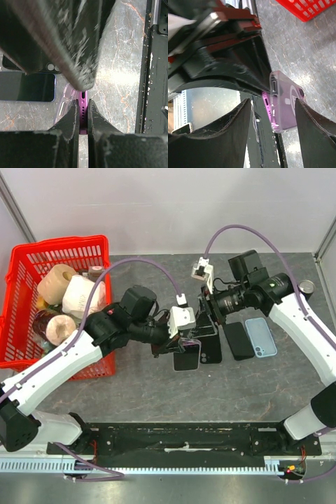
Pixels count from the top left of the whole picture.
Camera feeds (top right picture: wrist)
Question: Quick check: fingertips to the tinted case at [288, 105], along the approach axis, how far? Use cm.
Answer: 2.1 centimeters

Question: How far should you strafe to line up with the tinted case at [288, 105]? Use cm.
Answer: Right by 2.0 centimeters

